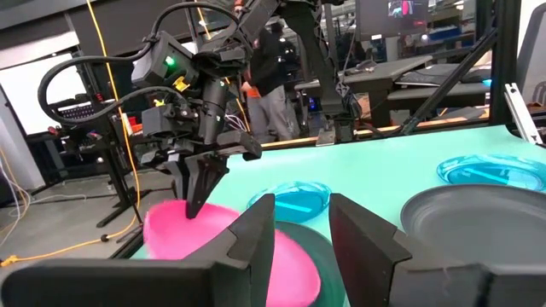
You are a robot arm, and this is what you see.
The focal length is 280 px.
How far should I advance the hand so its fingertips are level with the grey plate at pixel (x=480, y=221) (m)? Around 0.21 m forward.
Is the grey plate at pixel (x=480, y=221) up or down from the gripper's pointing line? Move the gripper down.
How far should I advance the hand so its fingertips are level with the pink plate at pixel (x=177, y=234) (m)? Around 0.15 m forward.
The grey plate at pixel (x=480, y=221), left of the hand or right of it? Should be right.
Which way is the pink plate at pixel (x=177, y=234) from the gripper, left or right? Left, I think.
